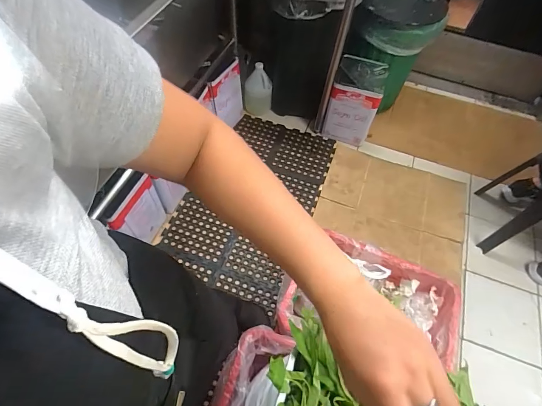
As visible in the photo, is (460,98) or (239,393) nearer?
(239,393)

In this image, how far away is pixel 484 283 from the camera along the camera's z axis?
53.42 inches

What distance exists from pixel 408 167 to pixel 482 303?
686 millimetres

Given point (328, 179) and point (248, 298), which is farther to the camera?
point (328, 179)

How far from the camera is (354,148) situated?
1.693m

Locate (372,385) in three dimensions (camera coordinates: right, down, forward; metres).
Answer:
(0.070, 0.126, 0.222)

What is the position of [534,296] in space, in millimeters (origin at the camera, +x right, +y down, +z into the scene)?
(1104, 392, 1344)

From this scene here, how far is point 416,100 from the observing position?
6.284ft

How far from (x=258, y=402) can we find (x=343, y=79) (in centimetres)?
139.1

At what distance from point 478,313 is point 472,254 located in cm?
24.7

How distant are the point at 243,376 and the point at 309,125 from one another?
1.285m

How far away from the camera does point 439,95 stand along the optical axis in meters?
1.954

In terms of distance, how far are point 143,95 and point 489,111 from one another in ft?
6.919

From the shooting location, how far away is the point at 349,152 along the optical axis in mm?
1667

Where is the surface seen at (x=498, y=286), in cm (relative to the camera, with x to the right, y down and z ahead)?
(95.4, 35.3, 134.9)

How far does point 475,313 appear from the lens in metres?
1.311

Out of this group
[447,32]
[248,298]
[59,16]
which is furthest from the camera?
[447,32]

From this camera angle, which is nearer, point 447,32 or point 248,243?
point 248,243

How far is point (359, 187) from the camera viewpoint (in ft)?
4.987

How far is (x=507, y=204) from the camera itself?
1550mm

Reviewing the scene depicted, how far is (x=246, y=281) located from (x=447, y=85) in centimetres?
179.8

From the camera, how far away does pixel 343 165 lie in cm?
159.4

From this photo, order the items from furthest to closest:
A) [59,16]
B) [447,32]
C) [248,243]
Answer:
[447,32]
[248,243]
[59,16]
